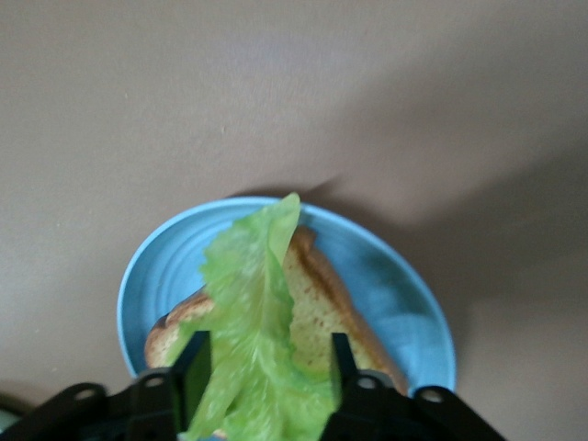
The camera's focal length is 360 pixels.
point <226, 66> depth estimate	7.2 inches
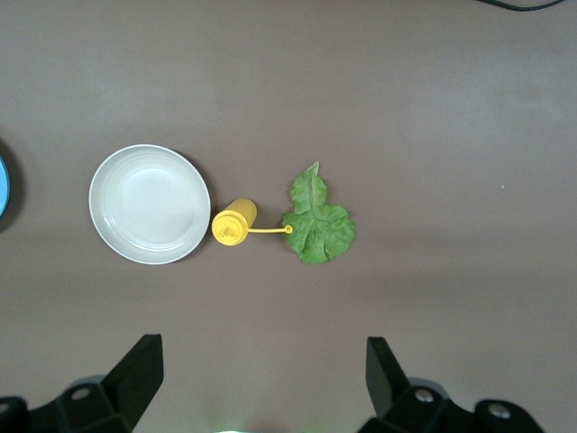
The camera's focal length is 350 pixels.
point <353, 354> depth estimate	25.5 inches
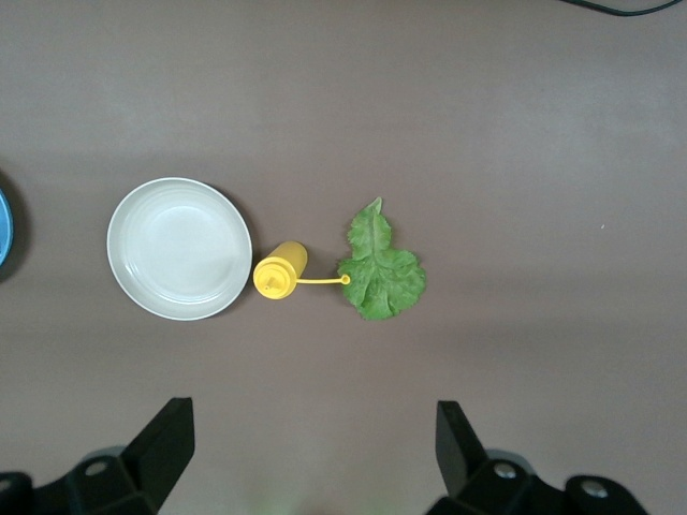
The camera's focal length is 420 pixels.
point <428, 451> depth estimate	25.7 inches
